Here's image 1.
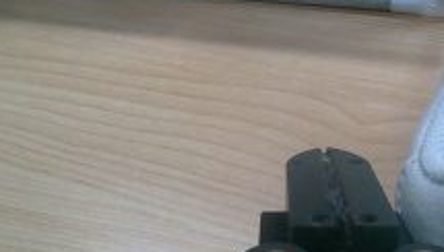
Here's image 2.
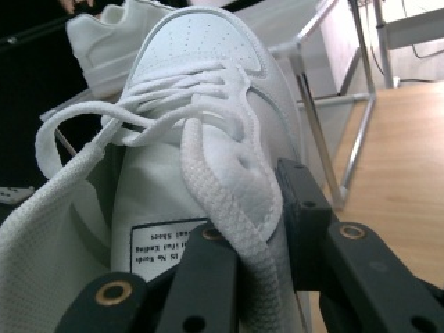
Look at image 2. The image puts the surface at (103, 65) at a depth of 15.1 inches.
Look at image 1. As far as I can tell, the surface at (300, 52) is 9.8 inches from the camera.
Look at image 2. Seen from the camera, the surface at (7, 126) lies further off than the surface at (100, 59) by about 34.8 inches.
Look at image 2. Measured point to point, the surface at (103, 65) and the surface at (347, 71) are 77.1 inches apart.
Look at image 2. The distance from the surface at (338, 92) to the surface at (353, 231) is 75.6 inches.
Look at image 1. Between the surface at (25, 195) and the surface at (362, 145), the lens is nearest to the surface at (362, 145).
